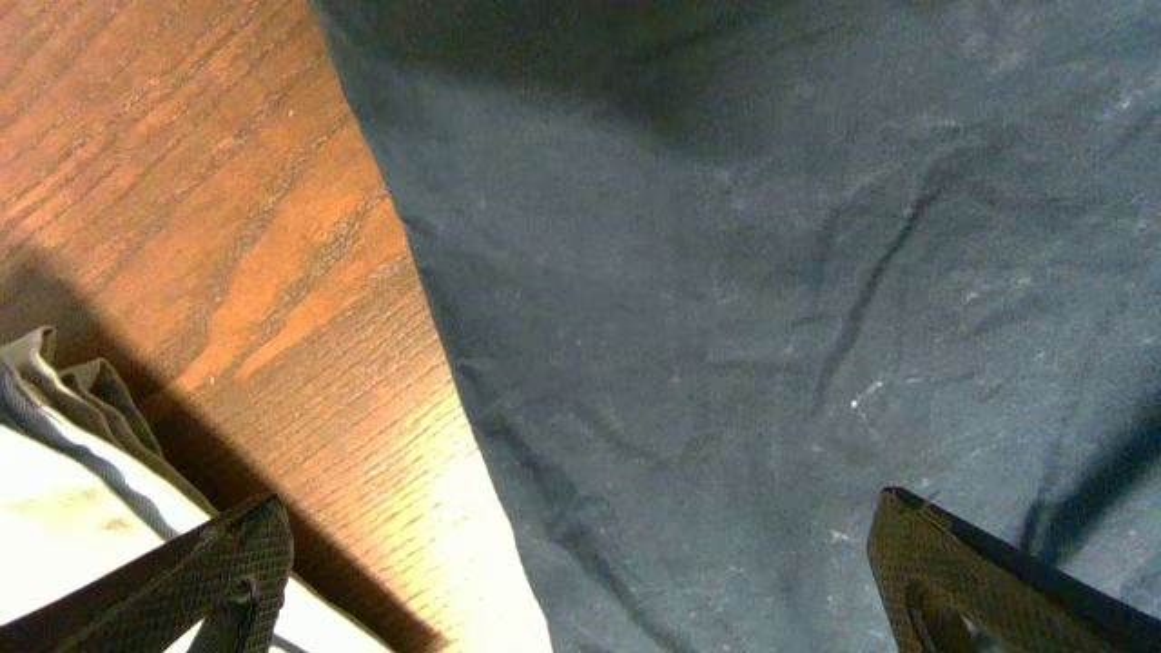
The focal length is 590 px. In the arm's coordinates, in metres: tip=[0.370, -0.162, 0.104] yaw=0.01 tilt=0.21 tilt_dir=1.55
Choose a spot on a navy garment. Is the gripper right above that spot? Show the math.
Navy garment: pixel (780, 214)
Spot straight below the gripper: (575, 357)
Gap right in the image: about 0.059 m
Gap up in the image: about 0.049 m
Image right, in the arm's axes = (cos(yaw), sin(yaw)) = (cos(0.01), sin(0.01)) = (1.000, 0.010)
Image up, in the arm's axes = (-sin(yaw), cos(yaw)) = (-0.010, 1.000)
Move = gap right * image right + gap up * image up = 0.059 * (1.000, 0.010) + 0.049 * (-0.010, 1.000) = (0.059, 0.050) m
New position = tip + move = (0.370, -0.162) + (0.059, 0.050) = (0.429, -0.112) m
Length of the move = sqrt(0.059^2 + 0.050^2) = 0.077 m
Lined up (within 0.02 m)? 0.077 >= 0.02, so no
